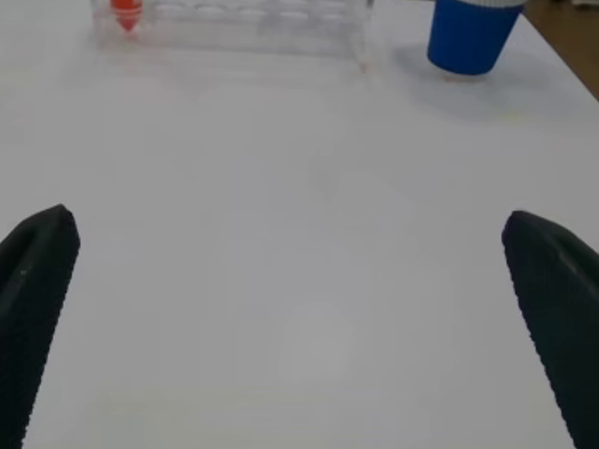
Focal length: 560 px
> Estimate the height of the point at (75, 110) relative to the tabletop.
Approx. 0.0cm
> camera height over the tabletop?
Approx. 22.8cm
